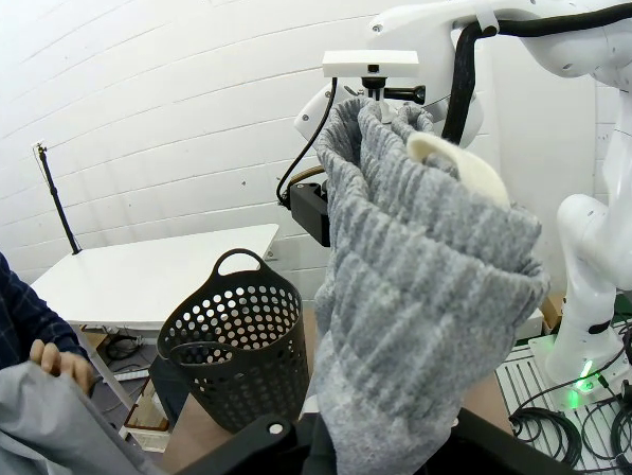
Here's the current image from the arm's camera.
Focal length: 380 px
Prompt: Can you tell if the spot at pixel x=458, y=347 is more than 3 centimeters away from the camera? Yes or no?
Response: Yes.

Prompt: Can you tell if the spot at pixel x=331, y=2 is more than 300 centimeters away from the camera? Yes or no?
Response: No.

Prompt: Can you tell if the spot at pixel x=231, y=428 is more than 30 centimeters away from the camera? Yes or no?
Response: Yes.

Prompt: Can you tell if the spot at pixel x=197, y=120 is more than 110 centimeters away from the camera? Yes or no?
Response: Yes.

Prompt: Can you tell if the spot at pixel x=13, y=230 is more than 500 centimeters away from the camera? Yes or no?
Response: No.

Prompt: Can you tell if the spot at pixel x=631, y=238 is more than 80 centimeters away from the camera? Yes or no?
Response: No.

